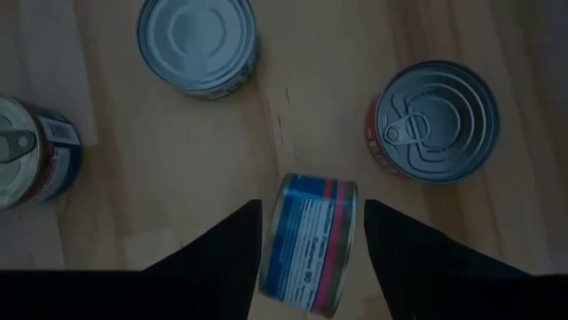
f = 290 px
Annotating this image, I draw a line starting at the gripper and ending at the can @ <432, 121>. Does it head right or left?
right

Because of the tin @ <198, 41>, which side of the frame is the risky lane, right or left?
left

